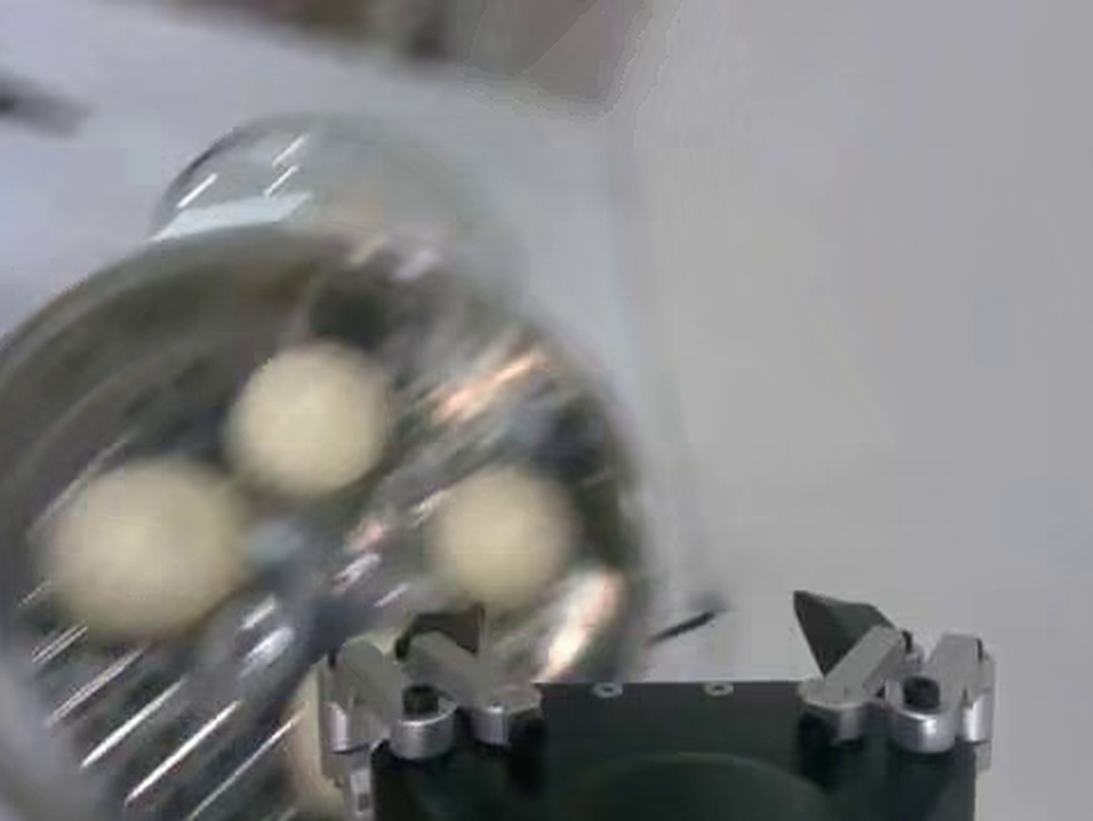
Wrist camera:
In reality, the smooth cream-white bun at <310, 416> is 0.07 metres wide.
